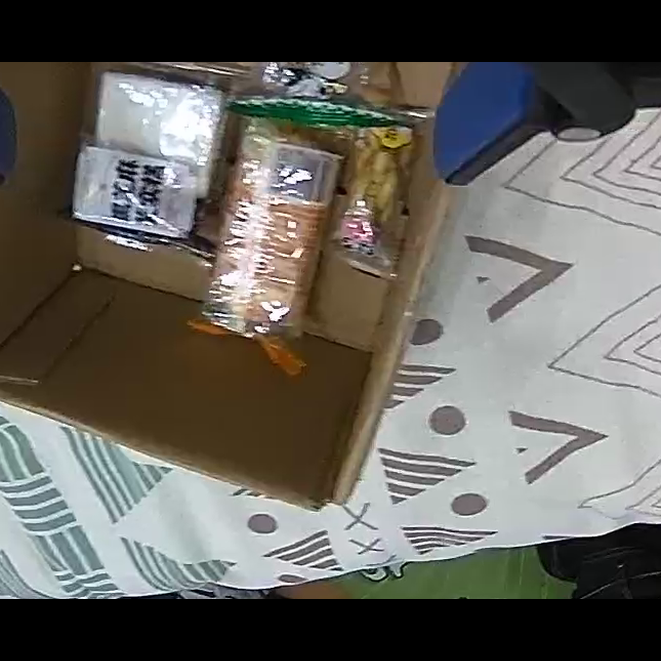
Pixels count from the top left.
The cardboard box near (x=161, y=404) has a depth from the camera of 0.282 metres.
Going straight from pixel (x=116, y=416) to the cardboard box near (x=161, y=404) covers 0.018 metres.
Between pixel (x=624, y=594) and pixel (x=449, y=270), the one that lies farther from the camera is pixel (x=624, y=594).
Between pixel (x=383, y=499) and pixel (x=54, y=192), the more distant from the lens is pixel (x=383, y=499).
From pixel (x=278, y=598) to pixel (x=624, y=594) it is 0.557 metres.
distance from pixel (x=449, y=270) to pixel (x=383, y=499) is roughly 0.126 metres
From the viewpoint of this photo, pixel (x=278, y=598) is 1.135 metres away.
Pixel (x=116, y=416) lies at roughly 0.272 metres from the camera.
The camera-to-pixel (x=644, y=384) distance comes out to 0.309 metres.
